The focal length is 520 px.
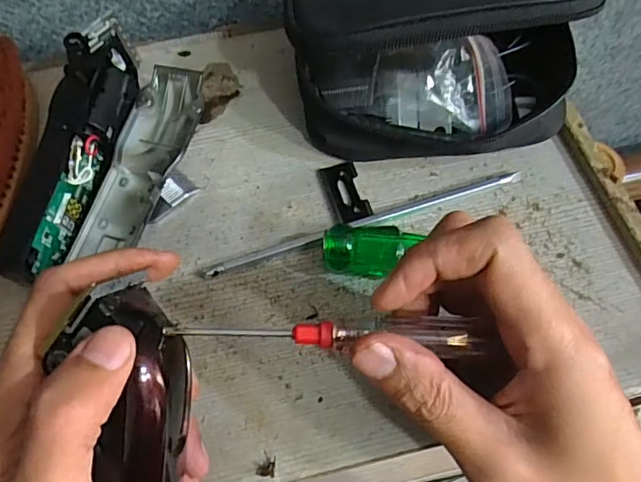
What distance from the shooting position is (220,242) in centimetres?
29.7

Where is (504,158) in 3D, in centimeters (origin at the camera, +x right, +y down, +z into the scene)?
(11.3, -5.0, 31.8)

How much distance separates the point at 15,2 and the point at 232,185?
209 mm

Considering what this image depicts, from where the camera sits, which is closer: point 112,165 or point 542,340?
point 542,340

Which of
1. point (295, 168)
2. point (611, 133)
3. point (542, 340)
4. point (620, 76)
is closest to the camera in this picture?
point (542, 340)

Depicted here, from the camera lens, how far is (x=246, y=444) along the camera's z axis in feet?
0.80

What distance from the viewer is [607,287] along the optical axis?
27.5 cm

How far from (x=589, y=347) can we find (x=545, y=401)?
24mm

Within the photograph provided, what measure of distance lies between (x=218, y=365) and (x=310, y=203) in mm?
107

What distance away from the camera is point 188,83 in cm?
32.1

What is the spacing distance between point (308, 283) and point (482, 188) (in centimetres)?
11.8

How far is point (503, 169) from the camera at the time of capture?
0.31m

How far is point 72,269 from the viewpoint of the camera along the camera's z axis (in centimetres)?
20.9

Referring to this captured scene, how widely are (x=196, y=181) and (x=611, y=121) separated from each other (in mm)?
564

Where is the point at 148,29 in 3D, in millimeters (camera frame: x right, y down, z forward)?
(-132, -162, 399)

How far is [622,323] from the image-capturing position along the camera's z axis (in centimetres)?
26.7

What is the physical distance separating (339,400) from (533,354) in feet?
0.35

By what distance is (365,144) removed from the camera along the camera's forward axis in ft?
0.99

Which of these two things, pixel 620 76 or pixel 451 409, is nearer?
pixel 451 409

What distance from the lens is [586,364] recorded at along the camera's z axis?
0.563ft

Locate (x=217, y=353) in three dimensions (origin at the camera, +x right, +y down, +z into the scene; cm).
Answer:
(-5.3, 5.8, 26.6)

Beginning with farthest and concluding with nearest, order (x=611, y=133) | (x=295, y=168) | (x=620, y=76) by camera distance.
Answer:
(x=611, y=133), (x=620, y=76), (x=295, y=168)

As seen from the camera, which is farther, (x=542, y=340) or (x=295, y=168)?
(x=295, y=168)
